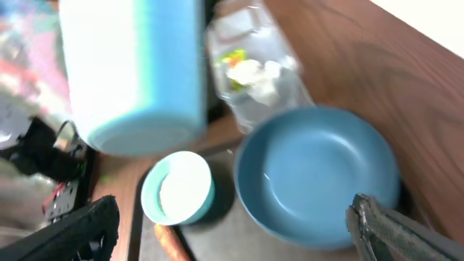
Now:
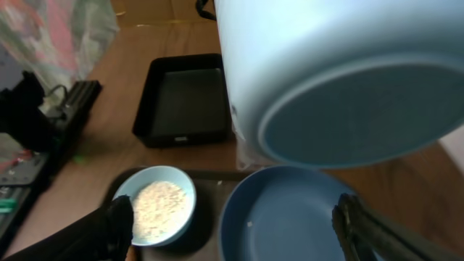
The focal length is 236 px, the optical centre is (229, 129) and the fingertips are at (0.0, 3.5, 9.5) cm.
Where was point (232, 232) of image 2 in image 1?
[251, 186]
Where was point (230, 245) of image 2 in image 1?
[252, 197]
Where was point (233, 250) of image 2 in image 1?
[257, 201]
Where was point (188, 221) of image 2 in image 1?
[210, 191]
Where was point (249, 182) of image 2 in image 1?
[253, 141]
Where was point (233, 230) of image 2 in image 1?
[252, 184]
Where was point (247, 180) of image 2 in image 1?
[251, 141]
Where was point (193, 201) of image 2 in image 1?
[210, 177]
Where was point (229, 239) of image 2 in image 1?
[250, 193]
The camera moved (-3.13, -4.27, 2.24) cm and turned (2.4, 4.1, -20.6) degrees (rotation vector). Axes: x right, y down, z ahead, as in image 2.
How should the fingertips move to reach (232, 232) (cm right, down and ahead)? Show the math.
In image 1: (251, 186)
Lens distortion: small
Corrected for the turn = (251, 186) rotated by (-2.4, -4.1, 20.6) degrees = (211, 197)
Shift in y = 197 - 232 = -35 px
Pixels from centre = 197 - 129 = 68 px
Depth = (focal length * move down - pixels from centre * move ahead) / shift = (236 * (-4.27) - 68 * 2.24) / (-35) = (-1007.72 - 152.32) / (-35) = -1160.04 / (-35) = 33.1 cm
Right of the camera = (x - centre x) * depth / focal length = (232 - 229) * 33.1 / 236 = 0.4 cm
Down from the camera = (y - centre y) * depth / focal length = (232 - 129) * 33.1 / 236 = 14.4 cm
From the fingertips = (right, down, depth) - fingertips = (0.4, 14.4, 33.1) - (0.0, 3.5, 9.5) = (0.4, 10.9, 23.6) cm
Between the fingers? no
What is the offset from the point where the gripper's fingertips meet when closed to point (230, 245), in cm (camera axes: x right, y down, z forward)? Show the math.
In image 1: (252, 197)
Lens distortion: small
Corrected for the turn = (252, 197) rotated by (-2.4, -4.1, 20.6) degrees = (208, 208)
Shift in y = 208 - 245 = -37 px
Pixels from centre = 208 - 129 = 79 px
Depth = (focal length * move down - pixels from centre * move ahead) / shift = (236 * (-4.27) - 79 * 2.24) / (-37) = (-1007.72 - 176.96) / (-37) = -1184.68 / (-37) = 32.0 cm
Right of the camera = (x - centre x) * depth / focal length = (230 - 229) * 32.0 / 236 = 0.1 cm
Down from the camera = (y - centre y) * depth / focal length = (245 - 129) * 32.0 / 236 = 15.7 cm
From the fingertips = (right, down, depth) - fingertips = (0.1, 15.7, 32.0) - (0.0, 3.5, 9.5) = (0.1, 12.2, 22.5) cm
Between the fingers? no
